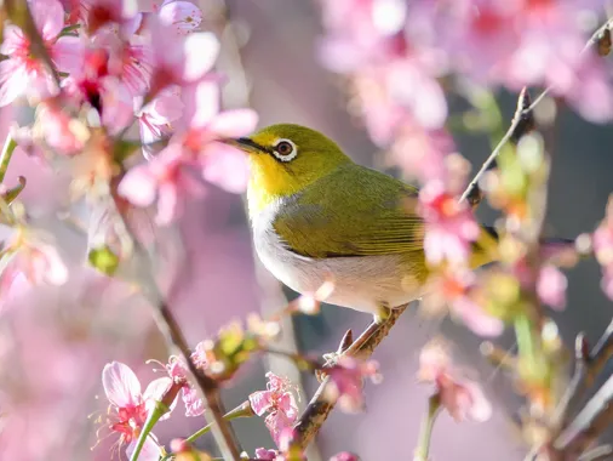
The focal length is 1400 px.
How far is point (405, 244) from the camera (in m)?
0.40
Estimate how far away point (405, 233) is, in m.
0.40
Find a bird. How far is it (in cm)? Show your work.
Position in the image: (336, 221)
Edges: (231, 141), (423, 286)
Size in the image = √((423 - 231)² + (286 - 141)²) = 241 px
Physical size ≈ 7.0 cm
Distance = focal length · physical size / size in the image = 1400 · 7.0 / 241 = 40.7 cm
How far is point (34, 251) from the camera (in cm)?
23.6
